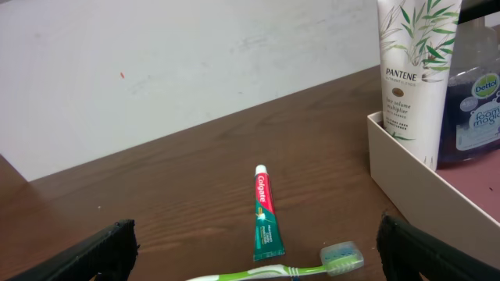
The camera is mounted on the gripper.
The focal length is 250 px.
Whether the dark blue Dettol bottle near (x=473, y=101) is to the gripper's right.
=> Yep
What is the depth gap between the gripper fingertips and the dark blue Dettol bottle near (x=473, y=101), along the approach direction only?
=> Estimated 159 millimetres.
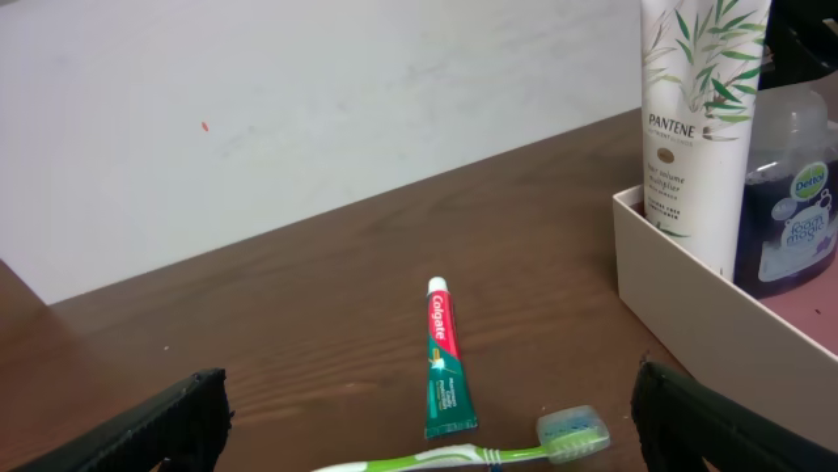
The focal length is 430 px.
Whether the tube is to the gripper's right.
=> Yep
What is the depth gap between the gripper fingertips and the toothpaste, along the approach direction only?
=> Estimated 167 millimetres.
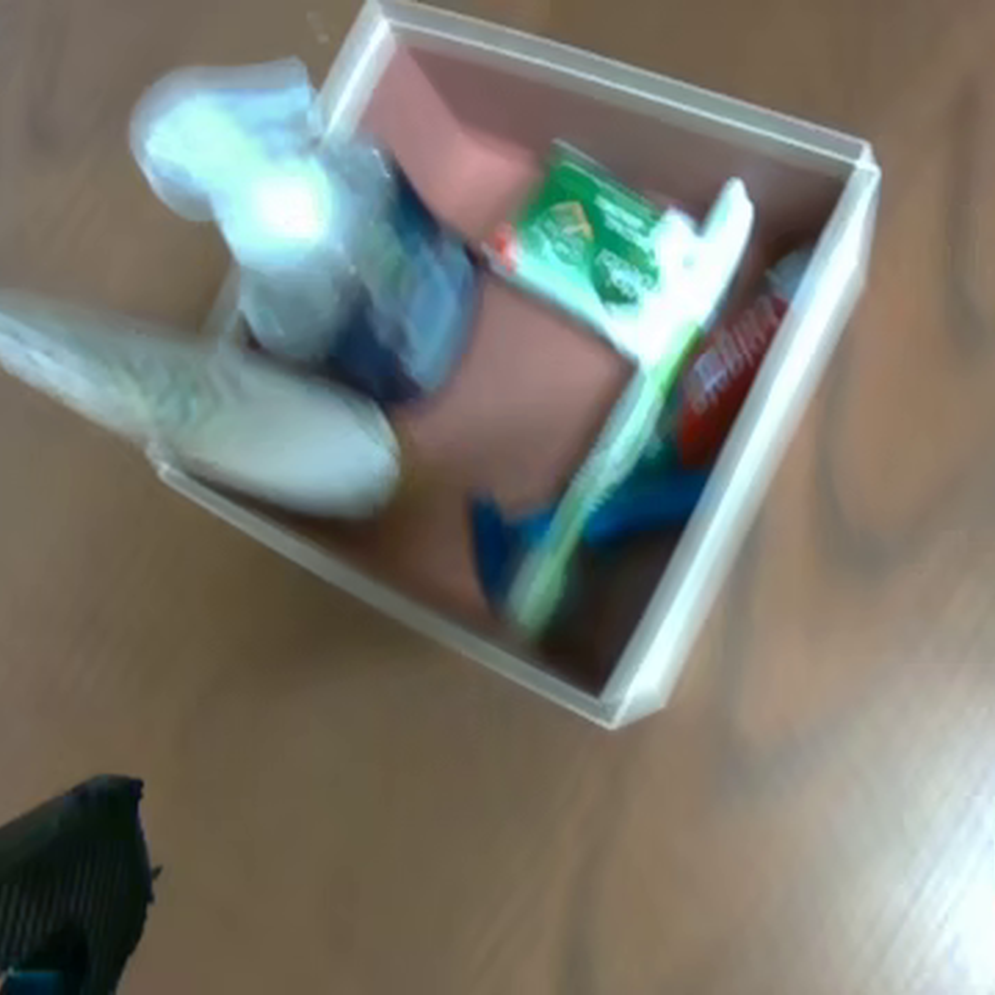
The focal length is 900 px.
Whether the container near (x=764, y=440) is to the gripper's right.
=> Yep
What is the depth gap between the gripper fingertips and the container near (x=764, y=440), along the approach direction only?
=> Estimated 205 millimetres.
